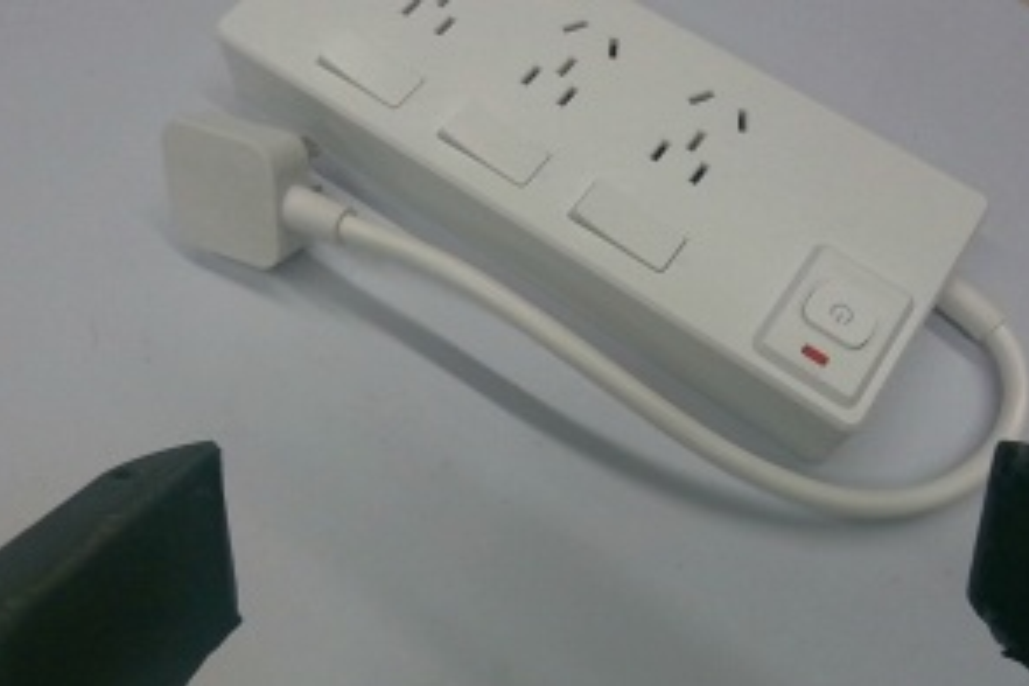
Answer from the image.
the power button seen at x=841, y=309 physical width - 1.8 centimeters
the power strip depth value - 20.5 centimeters
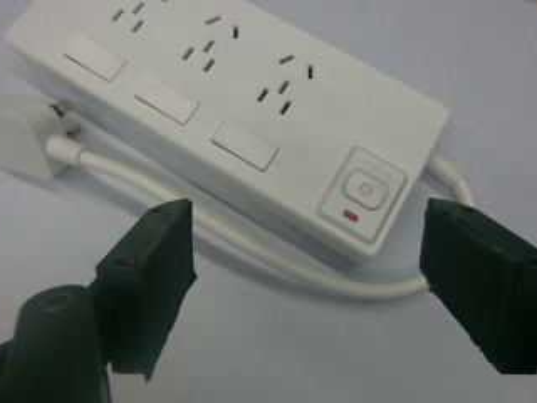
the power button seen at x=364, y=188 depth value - 16.2 centimeters
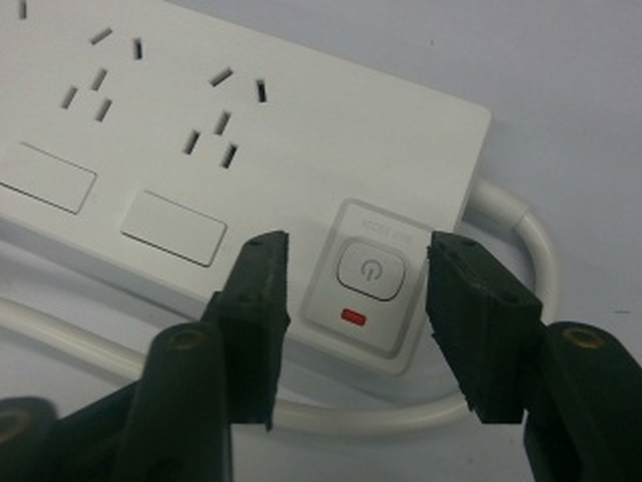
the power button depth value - 12.0 centimeters
